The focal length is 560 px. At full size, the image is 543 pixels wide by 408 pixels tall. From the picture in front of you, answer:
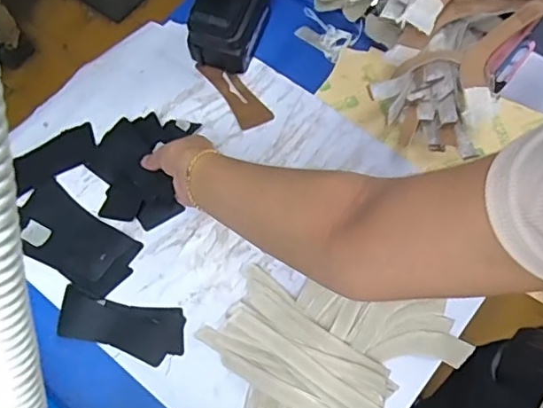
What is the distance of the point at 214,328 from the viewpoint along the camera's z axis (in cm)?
61.3

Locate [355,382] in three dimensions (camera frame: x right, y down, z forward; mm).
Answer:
(86, 182, 564)

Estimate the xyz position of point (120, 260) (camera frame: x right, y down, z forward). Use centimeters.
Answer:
(-17.3, 6.4, 64.5)

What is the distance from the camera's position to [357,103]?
2.243 ft

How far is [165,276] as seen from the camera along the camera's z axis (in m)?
0.639

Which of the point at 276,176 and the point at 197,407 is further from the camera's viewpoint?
the point at 197,407

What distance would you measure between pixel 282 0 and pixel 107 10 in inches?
49.25

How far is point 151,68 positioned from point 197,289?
11.80 inches

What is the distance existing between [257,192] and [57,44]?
143.6cm

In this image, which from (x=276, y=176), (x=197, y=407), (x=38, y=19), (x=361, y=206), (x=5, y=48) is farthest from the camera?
(x=38, y=19)

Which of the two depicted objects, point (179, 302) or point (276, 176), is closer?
point (276, 176)

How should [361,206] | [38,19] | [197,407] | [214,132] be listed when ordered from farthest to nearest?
1. [38,19]
2. [214,132]
3. [197,407]
4. [361,206]

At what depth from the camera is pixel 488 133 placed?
66.0 centimetres

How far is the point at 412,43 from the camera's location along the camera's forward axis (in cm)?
58.7

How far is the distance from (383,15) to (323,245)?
32.8 cm

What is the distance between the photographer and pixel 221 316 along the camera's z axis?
2.032 ft

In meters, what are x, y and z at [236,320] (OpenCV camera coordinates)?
(-0.037, 0.126, 0.606)

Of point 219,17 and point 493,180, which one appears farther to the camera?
point 219,17

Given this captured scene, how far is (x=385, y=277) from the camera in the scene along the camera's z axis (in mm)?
331

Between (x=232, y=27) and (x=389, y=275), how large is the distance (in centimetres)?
42.8

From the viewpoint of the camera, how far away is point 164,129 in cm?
69.0

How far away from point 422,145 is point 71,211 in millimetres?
422

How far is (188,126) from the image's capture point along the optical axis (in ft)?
2.253
